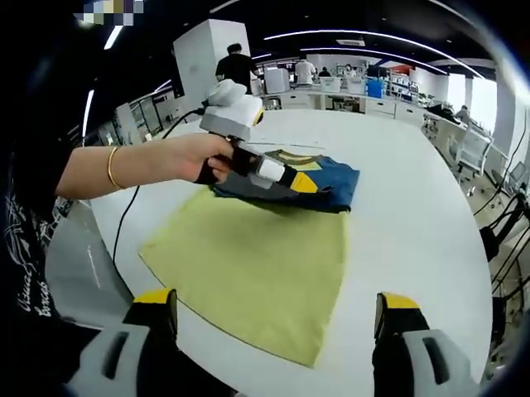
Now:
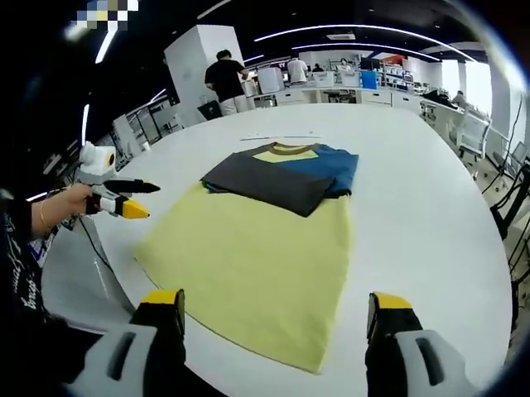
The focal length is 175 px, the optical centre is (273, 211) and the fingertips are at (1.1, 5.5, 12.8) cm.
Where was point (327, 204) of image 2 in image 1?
[327, 218]
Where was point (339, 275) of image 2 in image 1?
[336, 282]
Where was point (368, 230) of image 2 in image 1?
[364, 244]
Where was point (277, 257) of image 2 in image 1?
[279, 263]
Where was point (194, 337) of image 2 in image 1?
[195, 331]
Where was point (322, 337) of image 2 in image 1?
[318, 336]
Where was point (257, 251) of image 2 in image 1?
[260, 257]
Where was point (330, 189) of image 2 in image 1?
[331, 204]
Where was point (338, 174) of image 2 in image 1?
[339, 188]
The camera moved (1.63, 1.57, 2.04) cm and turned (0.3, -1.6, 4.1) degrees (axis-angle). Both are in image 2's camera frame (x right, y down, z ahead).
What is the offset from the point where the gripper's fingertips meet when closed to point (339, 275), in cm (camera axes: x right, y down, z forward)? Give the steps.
Same point in image 1: (336, 282)
Lens distortion: small
Without the rotation = (336, 282) rotated by (-0.3, 1.6, -4.1) degrees = (347, 279)
Shift in x = 347 − 339 = 8 px, too small to triangulate
Estimated depth ≈ 17.4 cm
Right of the camera ≈ 7.3 cm
Down from the camera ≈ 7.0 cm
From the fingertips = (right, down, depth) − fingertips = (7.3, 7.0, 17.4) − (1.1, 5.5, 12.8) = (6.2, 1.5, 4.6) cm
Between the fingers? no
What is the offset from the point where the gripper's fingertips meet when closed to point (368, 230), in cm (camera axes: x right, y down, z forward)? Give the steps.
Same point in image 1: (364, 244)
Lens distortion: too large to triangulate
Estimated depth ≈ 20.7 cm
Right of the camera ≈ 12.7 cm
Down from the camera ≈ 2.5 cm
From the fingertips = (right, down, depth) − fingertips = (12.7, 2.5, 20.7) − (1.1, 5.5, 12.8) = (11.6, -3.0, 7.9) cm
Between the fingers? no
